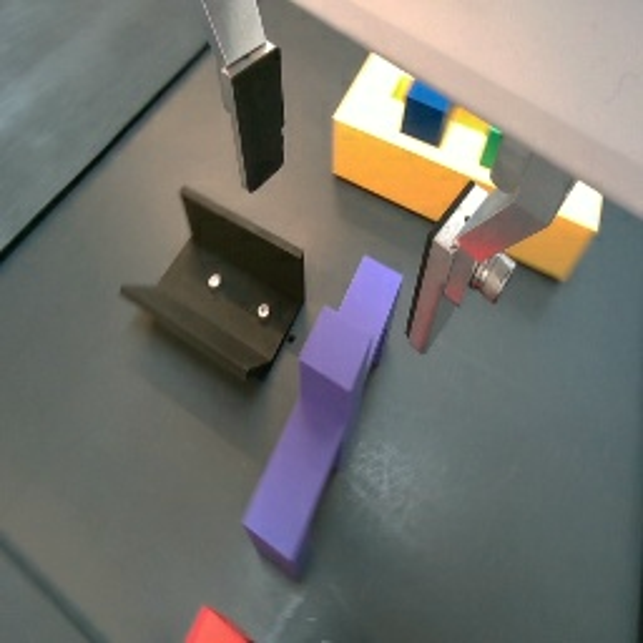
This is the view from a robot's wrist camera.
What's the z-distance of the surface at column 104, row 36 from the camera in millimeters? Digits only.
427
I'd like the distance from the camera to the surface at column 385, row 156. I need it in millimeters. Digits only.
363
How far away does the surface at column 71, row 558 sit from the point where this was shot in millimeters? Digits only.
259
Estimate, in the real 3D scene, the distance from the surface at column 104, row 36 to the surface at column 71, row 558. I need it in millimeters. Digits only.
398
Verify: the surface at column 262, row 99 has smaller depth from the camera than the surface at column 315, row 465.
yep
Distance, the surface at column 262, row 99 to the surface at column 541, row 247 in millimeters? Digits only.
292
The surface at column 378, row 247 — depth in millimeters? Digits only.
369
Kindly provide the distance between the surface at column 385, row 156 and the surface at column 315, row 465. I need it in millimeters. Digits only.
236
